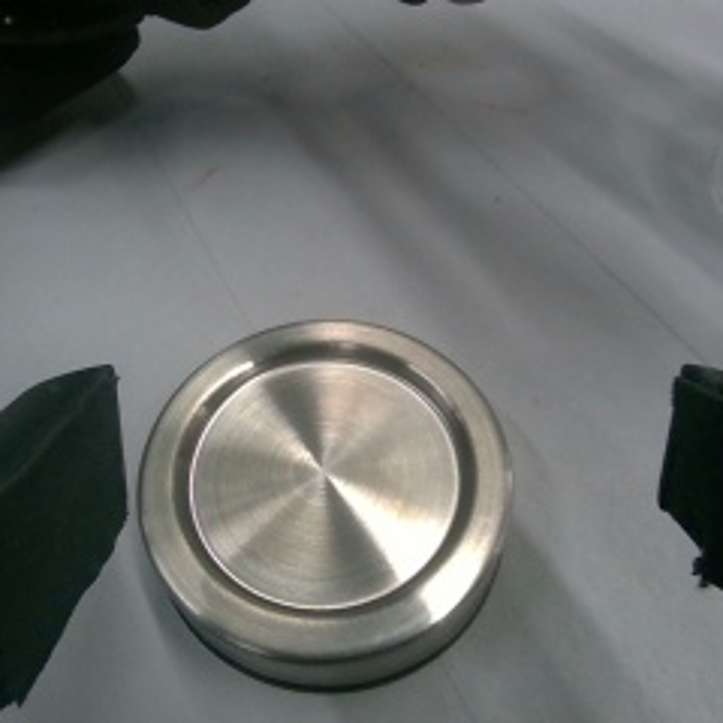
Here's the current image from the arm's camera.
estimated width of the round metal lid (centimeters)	6.8
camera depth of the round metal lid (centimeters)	12.5
